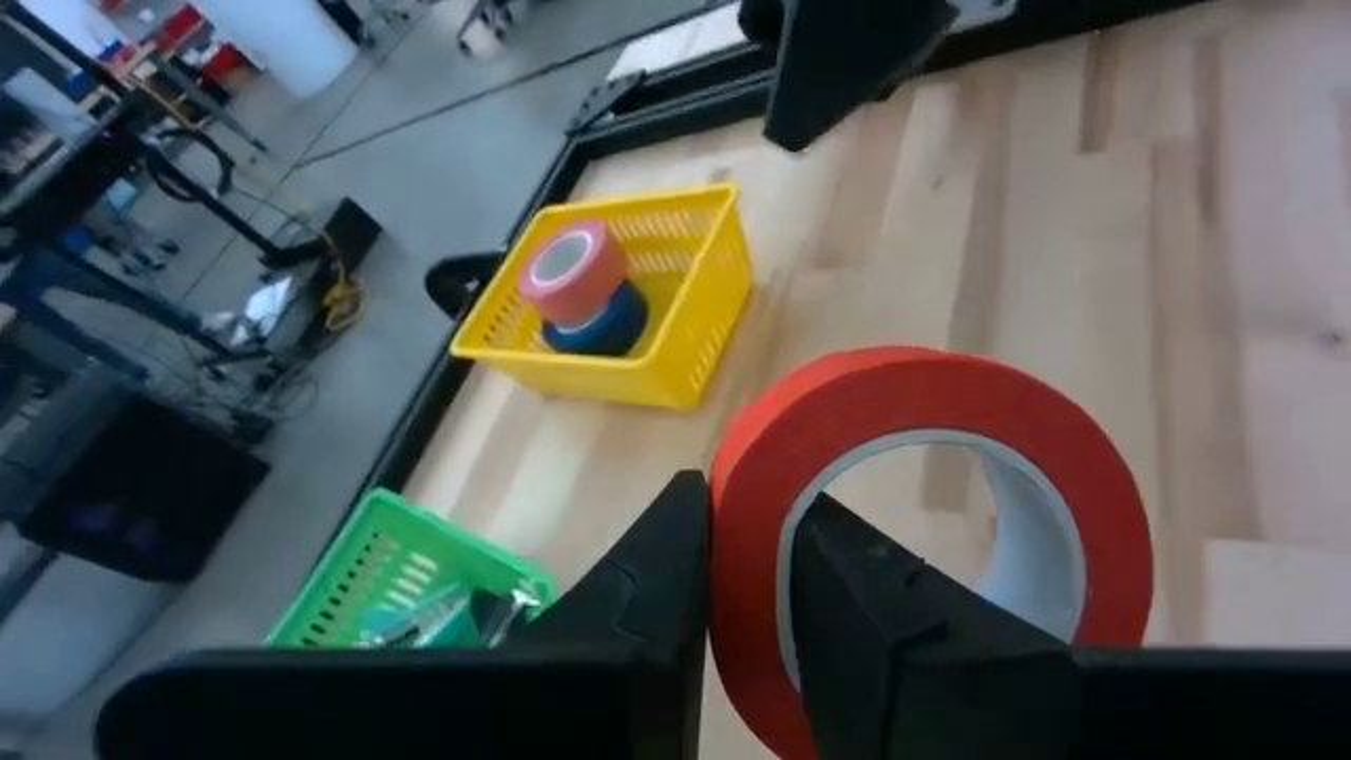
Q1. Not the length, the width: how wide is the yellow basket at column 678, row 229? I need it in centimeters.
A1. Looks like 15.7 centimetres.

Q2. Report the depth value at the yellow basket at column 678, row 229. I need it in centimeters.
A2. 41.2 centimetres or so.

Q3. What is the Euclidean distance between the red tape roll at column 870, row 393 and the yellow basket at column 678, row 229? I need it in centimeters.
A3. Roughly 33.9 centimetres.

